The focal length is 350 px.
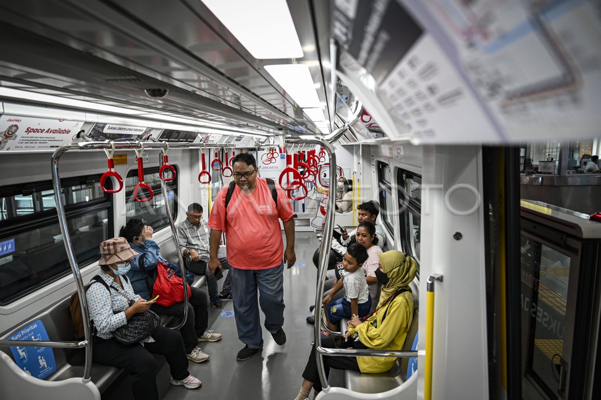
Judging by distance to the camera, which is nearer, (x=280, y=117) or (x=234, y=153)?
(x=280, y=117)

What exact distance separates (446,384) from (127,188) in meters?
4.75

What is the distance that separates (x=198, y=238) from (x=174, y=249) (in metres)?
0.70

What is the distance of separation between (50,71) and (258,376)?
10.1 ft

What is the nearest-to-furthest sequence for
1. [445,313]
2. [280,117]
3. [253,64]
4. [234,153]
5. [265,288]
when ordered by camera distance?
[253,64] < [445,313] < [280,117] < [265,288] < [234,153]

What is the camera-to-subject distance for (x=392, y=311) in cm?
244

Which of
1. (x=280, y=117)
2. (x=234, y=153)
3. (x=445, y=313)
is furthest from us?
(x=234, y=153)

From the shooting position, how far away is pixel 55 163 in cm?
231

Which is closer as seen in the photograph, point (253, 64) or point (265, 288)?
point (253, 64)

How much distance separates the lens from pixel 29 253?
3.28m

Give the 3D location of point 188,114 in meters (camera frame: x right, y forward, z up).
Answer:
(-0.96, 2.99, 0.73)

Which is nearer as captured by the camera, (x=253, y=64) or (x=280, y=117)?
(x=253, y=64)

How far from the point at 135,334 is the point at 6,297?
121 centimetres

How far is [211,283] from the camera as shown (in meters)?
5.03

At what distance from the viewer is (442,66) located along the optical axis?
453 mm

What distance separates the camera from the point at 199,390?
10.5 ft

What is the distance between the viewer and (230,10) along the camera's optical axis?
77 cm

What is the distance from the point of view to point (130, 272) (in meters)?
3.55

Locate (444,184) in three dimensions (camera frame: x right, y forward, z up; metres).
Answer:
(0.57, 1.39, 0.06)

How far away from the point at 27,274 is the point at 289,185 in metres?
2.74

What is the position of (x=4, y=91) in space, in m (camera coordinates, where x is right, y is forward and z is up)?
(-1.51, 1.79, 0.55)

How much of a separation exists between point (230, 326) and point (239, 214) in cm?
174

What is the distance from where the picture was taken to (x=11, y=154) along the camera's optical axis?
2.90 metres
